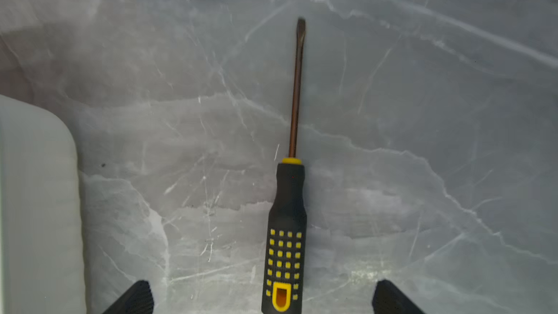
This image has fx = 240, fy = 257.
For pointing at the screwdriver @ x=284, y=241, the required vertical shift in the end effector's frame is down.
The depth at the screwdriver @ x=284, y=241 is 0.148m.
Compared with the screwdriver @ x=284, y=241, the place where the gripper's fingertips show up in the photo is lower.
